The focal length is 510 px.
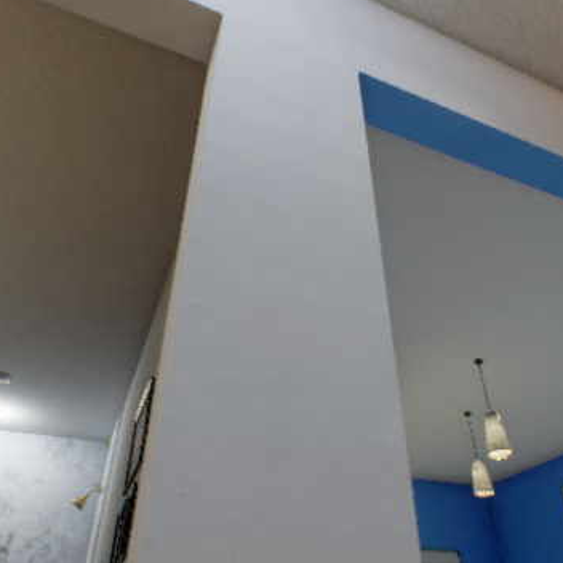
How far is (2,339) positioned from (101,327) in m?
0.59

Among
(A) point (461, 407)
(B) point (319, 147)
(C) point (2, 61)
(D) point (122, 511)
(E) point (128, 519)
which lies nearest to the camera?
(B) point (319, 147)

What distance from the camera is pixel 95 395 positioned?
353cm

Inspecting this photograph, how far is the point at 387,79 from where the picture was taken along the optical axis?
124 cm

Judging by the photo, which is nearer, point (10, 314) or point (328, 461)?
point (328, 461)

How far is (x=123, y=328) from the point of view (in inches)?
112

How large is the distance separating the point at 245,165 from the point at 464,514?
5265 mm

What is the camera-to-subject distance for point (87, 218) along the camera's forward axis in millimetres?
2177

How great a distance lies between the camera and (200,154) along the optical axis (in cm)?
87

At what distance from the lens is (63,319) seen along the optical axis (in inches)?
109

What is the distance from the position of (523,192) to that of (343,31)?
1119mm

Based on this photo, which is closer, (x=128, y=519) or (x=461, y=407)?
(x=128, y=519)

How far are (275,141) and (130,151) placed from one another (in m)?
1.13

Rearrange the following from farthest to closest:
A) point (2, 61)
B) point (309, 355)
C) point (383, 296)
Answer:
point (2, 61) > point (383, 296) > point (309, 355)

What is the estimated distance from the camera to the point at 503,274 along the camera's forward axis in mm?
2419

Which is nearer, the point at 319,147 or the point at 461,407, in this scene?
the point at 319,147

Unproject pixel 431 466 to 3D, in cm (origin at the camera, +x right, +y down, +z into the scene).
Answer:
(145, 179, 476)

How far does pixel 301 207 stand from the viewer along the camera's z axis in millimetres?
856

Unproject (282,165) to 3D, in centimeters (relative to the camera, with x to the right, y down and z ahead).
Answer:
(0, -20, 90)

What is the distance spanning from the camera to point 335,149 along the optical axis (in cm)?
99

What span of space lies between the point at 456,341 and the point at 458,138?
1.83 m

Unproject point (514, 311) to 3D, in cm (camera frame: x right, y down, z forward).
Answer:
(126, 16, 267)

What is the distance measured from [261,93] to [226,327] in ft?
1.76
